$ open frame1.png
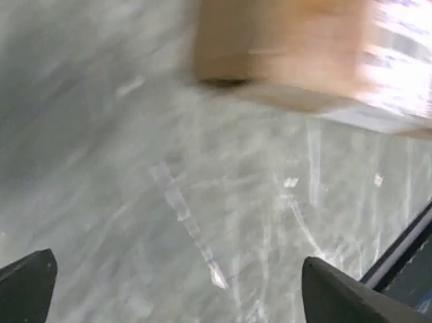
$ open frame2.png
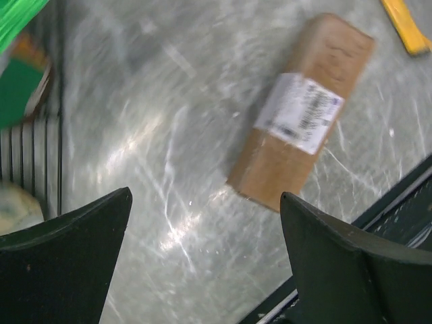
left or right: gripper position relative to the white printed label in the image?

left

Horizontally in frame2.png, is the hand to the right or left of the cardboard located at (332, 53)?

left

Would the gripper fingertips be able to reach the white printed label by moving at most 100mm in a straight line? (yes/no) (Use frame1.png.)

no

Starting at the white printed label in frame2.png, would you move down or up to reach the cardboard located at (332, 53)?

up

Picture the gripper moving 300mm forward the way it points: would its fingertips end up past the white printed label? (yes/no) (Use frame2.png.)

yes

